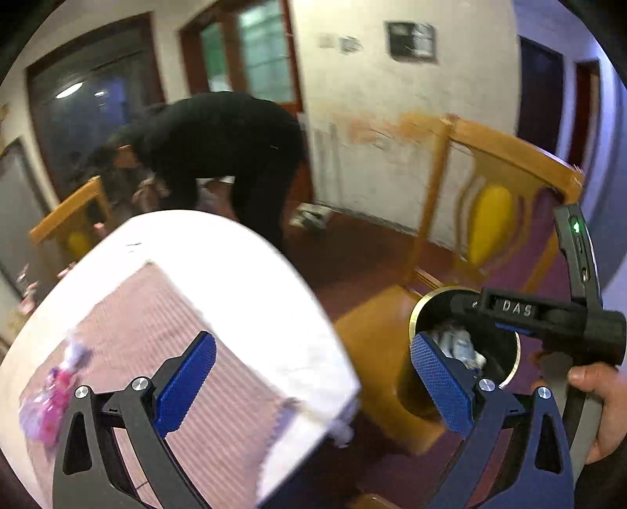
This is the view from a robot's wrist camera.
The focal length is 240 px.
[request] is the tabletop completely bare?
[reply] No, there's a cloth and a few things on it.
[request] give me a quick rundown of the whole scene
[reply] It's a room with a round white table partly covered by a pinkish striped cloth, and wooden chairs around it. A person in dark clothes is bending over in the background, near worn, stained walls. On the right, a hand holds a black gripper device next to a gold-rimmed container on a chair.
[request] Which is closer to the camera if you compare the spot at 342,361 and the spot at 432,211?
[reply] the spot at 342,361
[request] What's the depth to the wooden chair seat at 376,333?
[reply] 0.68 m
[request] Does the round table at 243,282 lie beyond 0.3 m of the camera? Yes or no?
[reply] yes
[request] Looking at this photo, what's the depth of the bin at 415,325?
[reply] 0.42 m
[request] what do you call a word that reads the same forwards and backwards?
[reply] It's called a palindrome.
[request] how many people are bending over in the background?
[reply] One person is bending over back there.
